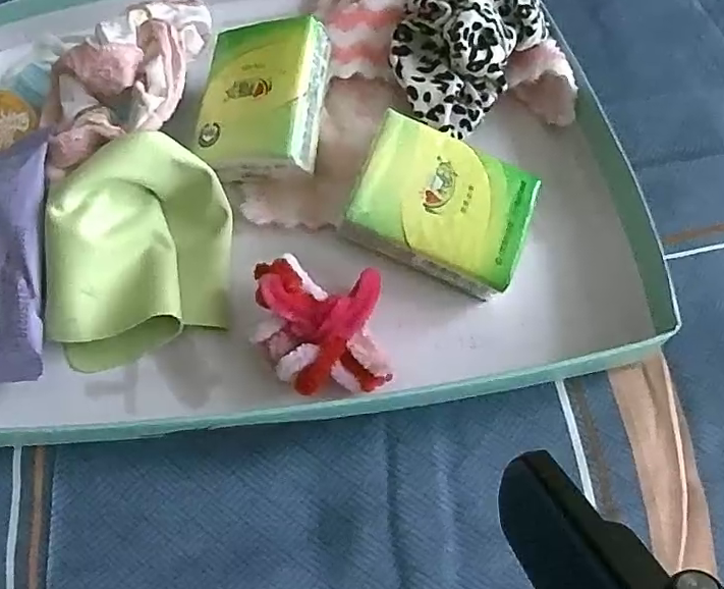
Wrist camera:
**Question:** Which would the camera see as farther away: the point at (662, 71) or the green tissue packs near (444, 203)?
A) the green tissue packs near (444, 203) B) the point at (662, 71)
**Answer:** B) the point at (662, 71)

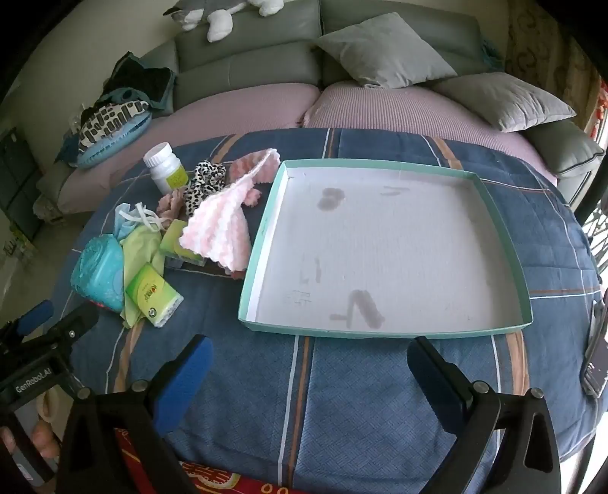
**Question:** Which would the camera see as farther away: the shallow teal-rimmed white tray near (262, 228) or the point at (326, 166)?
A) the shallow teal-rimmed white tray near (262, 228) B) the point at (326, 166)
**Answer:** B) the point at (326, 166)

